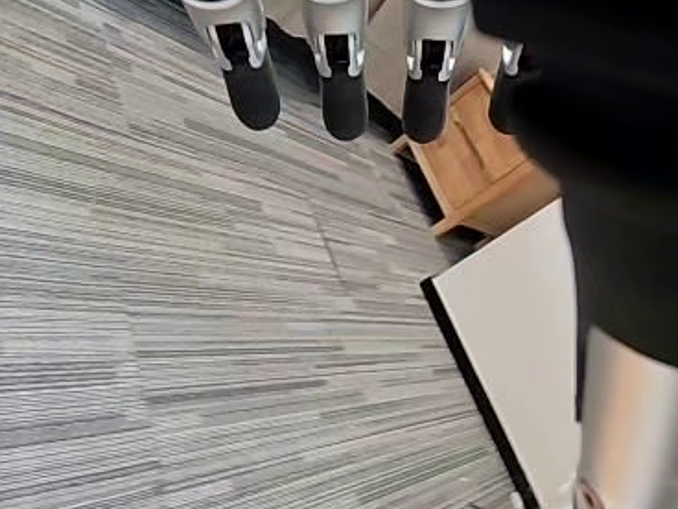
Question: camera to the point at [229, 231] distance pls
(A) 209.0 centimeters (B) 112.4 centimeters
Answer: (B) 112.4 centimeters

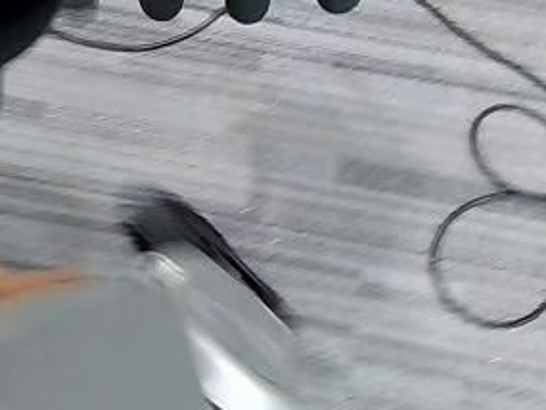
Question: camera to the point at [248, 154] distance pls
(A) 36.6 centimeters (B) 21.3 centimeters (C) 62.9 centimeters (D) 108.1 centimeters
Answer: (C) 62.9 centimeters

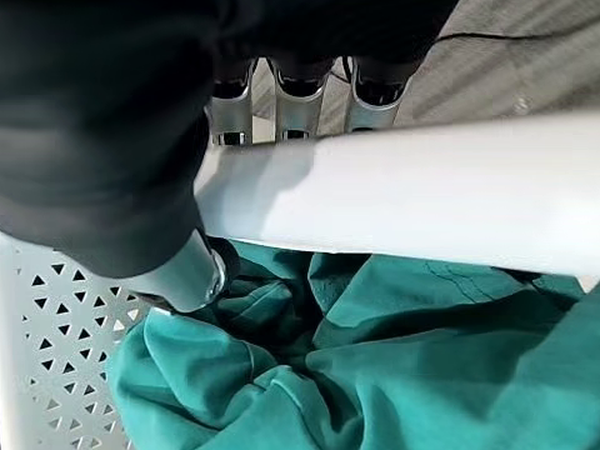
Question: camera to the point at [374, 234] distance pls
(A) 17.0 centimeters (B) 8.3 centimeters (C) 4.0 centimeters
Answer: (B) 8.3 centimeters

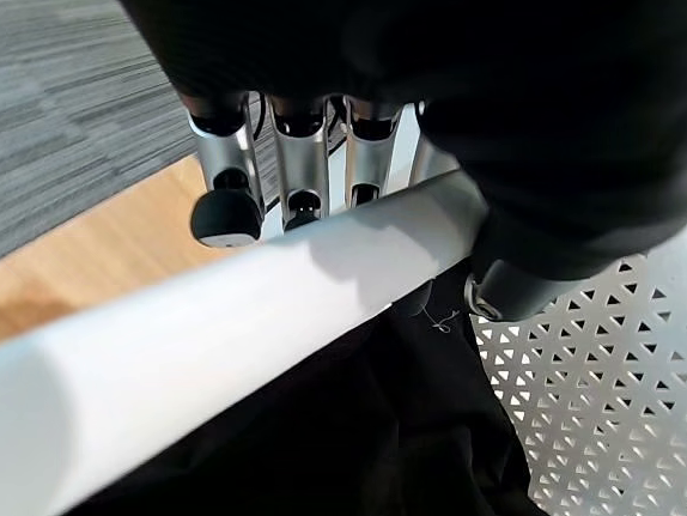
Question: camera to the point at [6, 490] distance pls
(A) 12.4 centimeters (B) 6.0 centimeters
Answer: (B) 6.0 centimeters

